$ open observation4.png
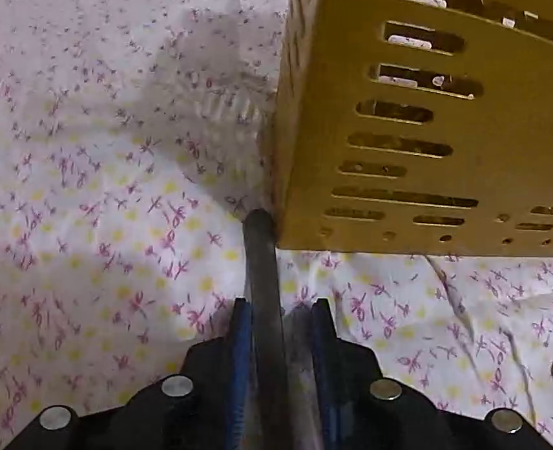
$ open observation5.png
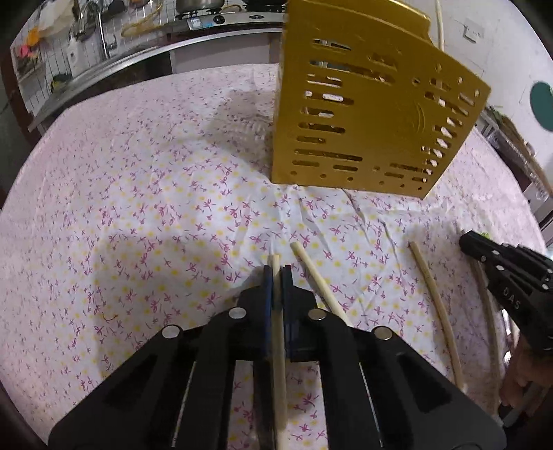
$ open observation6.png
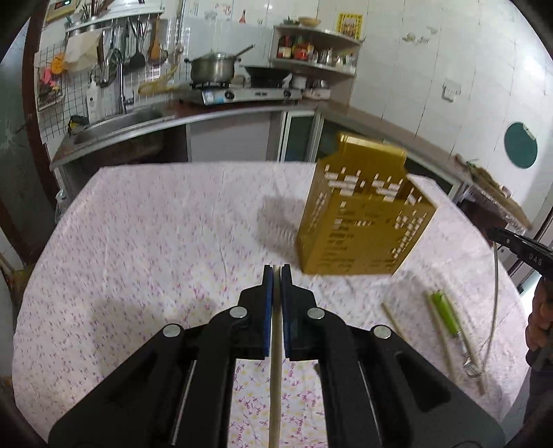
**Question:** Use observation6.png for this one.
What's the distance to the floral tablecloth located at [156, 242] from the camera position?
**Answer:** about 26.9 cm

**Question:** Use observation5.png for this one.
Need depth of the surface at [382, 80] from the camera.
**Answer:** about 8.8 cm

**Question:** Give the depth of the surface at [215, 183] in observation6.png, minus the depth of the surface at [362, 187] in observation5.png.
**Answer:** 23.3 cm

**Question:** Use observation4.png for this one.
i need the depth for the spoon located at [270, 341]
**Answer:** about 11.8 cm

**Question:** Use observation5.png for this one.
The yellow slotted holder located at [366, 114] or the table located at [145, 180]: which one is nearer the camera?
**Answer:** the yellow slotted holder

